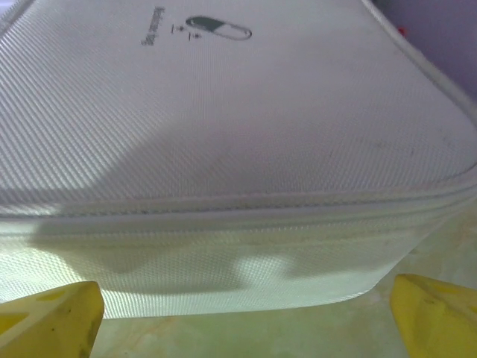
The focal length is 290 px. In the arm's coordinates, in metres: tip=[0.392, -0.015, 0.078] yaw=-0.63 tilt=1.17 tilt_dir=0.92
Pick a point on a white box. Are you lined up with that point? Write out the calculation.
White box: at (223, 112)
Spot straight below the gripper: (240, 343)
Offset right in the picture ≈ -0.008 m
Offset up in the picture ≈ 0.055 m
Picture right, in the arm's axes = (cos(yaw), sin(yaw)) = (cos(-0.63), sin(-0.63)) = (0.808, -0.589)
Picture up, in the arm's axes = (-sin(yaw), cos(yaw)) = (0.589, 0.808)
Move = offset right × picture right + offset up × picture up = -0.008 × (0.808, -0.589) + 0.055 × (0.589, 0.808) = (0.026, 0.049) m
Goal = tip + move = (0.392, -0.015) + (0.026, 0.049) = (0.418, 0.034) m
Length of the move = √(0.026² + 0.049²) = 0.055 m
Lined up (within 0.02 m)? 0.055 ≥ 0.02, so no
